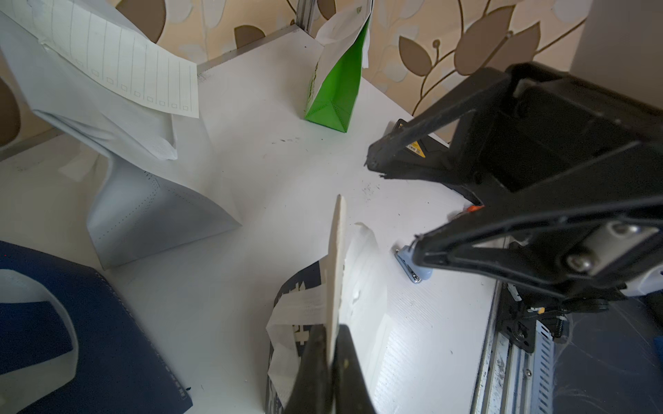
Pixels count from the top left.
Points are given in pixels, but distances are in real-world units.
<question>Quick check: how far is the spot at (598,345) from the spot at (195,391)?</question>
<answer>69.8 cm</answer>
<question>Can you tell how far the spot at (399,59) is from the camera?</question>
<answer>61.3 cm</answer>
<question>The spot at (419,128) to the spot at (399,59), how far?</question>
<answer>58.4 cm</answer>
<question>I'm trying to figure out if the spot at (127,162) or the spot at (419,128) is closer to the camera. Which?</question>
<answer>The spot at (419,128)</answer>
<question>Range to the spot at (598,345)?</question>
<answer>44.8 cm</answer>
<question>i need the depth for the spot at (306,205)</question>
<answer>40.0 cm</answer>
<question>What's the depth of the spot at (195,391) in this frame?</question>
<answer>25.8 cm</answer>
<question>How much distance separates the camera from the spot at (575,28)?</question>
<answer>42.2 cm</answer>
